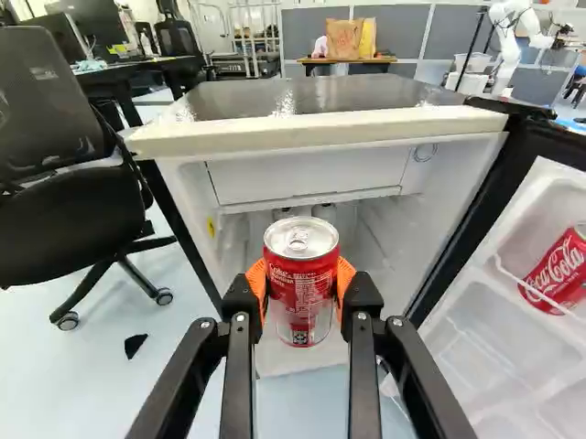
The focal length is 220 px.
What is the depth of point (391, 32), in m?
2.424
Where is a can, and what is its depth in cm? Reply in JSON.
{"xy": [302, 249], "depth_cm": 15.7}
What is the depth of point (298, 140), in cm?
23.5
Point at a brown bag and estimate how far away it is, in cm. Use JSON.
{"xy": [344, 32], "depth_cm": 202.8}
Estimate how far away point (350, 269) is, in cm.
17.5
